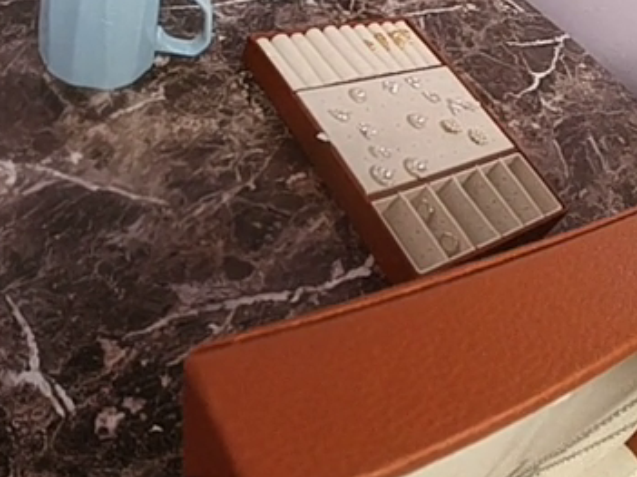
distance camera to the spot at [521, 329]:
9 cm
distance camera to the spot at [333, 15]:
51 cm
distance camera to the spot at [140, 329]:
30 cm
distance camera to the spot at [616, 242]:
11 cm
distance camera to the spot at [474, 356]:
9 cm
